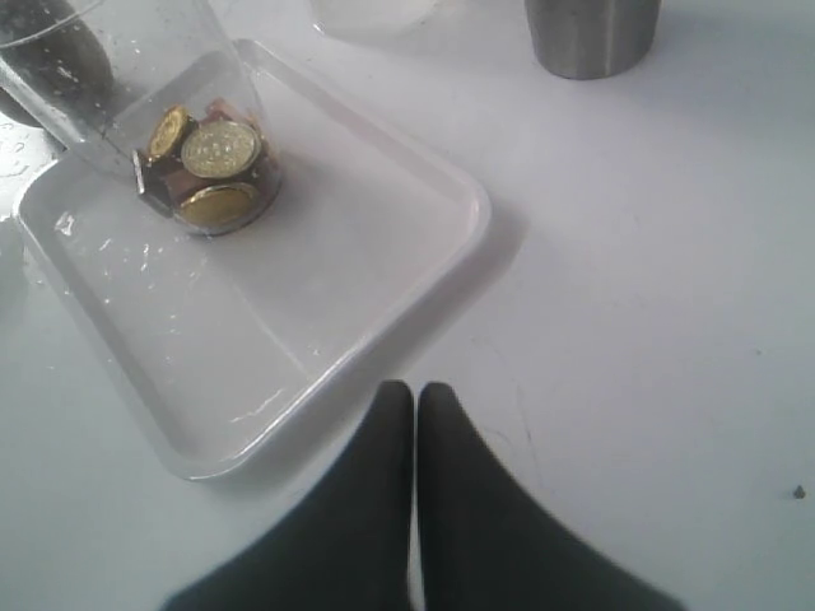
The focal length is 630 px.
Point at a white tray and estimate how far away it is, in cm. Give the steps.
Pixel: (227, 331)
Endpoints: (98, 345), (410, 141)
Size in the image = sqrt((410 - 98)^2 + (345 - 141)^2) = 373 px
Real size ≈ 18.3 cm
Distance from the camera = focal length * real size / size in the image = 630 * 18.3 / 373 = 30.9 cm
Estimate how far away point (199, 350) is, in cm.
29.5
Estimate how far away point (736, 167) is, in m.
0.276
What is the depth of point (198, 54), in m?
0.267
